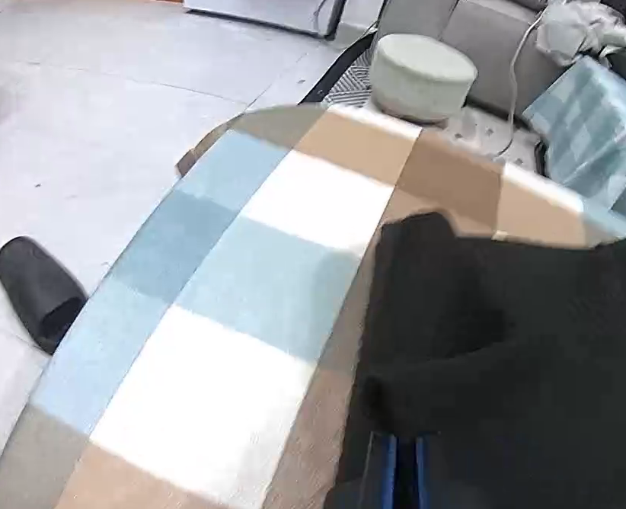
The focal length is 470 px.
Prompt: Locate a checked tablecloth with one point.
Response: (206, 342)

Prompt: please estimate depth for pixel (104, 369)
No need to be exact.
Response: 16 cm

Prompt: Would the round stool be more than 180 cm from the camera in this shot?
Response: Nope

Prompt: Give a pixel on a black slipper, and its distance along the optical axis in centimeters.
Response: (38, 296), 65 cm

